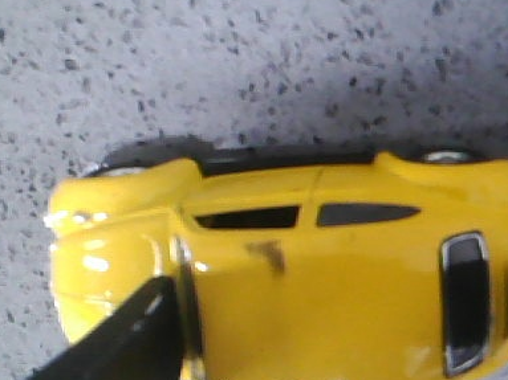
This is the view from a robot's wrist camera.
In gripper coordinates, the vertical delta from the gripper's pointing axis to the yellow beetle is 1.0 cm up.
